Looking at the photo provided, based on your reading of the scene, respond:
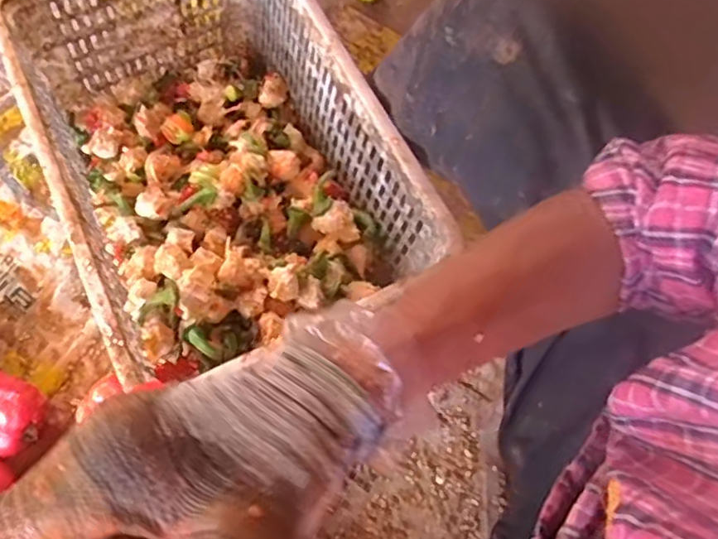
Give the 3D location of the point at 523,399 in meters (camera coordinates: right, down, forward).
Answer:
(0.111, 0.088, 0.479)

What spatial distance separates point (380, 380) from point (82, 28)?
729 mm

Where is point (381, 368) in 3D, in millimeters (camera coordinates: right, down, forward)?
(7, 35, 240)

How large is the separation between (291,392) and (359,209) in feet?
2.039

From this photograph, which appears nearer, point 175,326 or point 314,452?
point 314,452

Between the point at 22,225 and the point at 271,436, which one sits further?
the point at 22,225

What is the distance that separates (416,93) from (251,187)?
0.310m

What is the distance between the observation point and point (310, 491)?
20.8 centimetres

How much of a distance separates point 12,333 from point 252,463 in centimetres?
74.8

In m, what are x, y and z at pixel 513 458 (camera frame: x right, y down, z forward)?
(0.101, 0.127, 0.473)

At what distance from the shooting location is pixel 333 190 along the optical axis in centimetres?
85.9

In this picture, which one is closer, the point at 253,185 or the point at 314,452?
the point at 314,452

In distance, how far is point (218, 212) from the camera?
74.7 centimetres

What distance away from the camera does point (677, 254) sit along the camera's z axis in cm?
32.0

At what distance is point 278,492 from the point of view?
19.9 cm

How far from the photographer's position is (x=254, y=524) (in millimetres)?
188

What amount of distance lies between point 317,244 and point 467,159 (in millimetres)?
332

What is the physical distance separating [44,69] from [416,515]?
758 millimetres

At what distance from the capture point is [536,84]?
45.5cm

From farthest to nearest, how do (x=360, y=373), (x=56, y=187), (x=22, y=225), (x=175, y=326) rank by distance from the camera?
1. (x=22, y=225)
2. (x=175, y=326)
3. (x=56, y=187)
4. (x=360, y=373)

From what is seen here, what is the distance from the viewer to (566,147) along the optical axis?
0.458 meters

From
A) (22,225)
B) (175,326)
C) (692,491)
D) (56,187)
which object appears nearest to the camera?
(692,491)

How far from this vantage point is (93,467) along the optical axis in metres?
0.186
